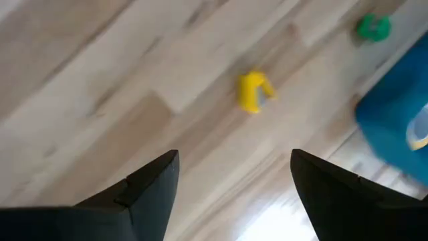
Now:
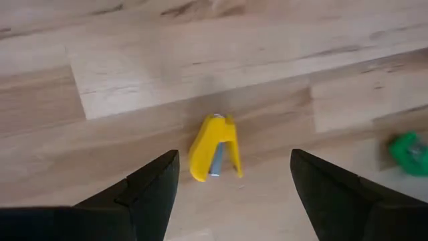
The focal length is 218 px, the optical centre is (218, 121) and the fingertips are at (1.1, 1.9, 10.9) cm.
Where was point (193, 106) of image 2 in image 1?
[231, 72]
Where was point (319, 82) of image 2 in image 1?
[297, 13]
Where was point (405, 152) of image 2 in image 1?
[368, 29]
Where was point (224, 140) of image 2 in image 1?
[259, 82]
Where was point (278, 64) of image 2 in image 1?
[268, 17]
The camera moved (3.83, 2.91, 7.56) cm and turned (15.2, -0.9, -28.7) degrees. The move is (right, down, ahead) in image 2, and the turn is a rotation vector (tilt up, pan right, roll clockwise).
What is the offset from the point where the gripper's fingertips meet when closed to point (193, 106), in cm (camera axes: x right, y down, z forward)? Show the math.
Same point in image 1: (231, 72)
Lens distortion: small
With the camera's turn undone = (231, 72) rotated by (-15.2, 0.9, 28.7) degrees = (242, 141)
Parallax in x = 242 - 193 = 49 px
Pixels from centre = 242 - 218 = 24 px
Depth = (focal length * move right - pixels from centre * move ahead) / parallax = (218 * 3.83 - 24 * 7.56) / 49 = (834.94 - 181.44) / 49 = 653.5 / 49 = 13.3 cm
Right of the camera = (x - centre x) * depth / focal length = (193 - 218) * 13.3 / 218 = -1.5 cm
Down from the camera = (y - centre y) * depth / focal length = (106 - 121) * 13.3 / 218 = -0.9 cm
Offset = (right, down, depth) - fingertips = (-1.5, -0.9, 13.3) - (1.1, 1.9, 10.9) = (-2.6, -2.8, 2.4) cm
Would closing now pinch that exact spot? no
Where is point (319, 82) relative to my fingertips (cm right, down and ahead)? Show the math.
Same point in image 1: (297, 13)
Lens distortion: small
With the camera's turn undone = (297, 13) rotated by (-15.2, 0.9, 28.7) degrees = (322, 123)
Parallax in y = 123 - 82 = 41 px
Pixels from centre = 123 - 121 = 2 px
Depth = (focal length * move down - pixels from centre * move ahead) / parallax = (218 * 2.91 - 2 * 7.56) / 41 = (634.38 - 15.12) / 41 = 619.26 / 41 = 15.1 cm
Right of the camera = (x - centre x) * depth / focal length = (319 - 218) * 15.1 / 218 = 7.0 cm
Down from the camera = (y - centre y) * depth / focal length = (82 - 121) * 15.1 / 218 = -2.7 cm
Offset = (right, down, depth) - fingertips = (7.0, -2.7, 15.1) - (1.1, 1.9, 10.9) = (5.9, -4.6, 4.2) cm
Would closing now pinch that exact spot? no
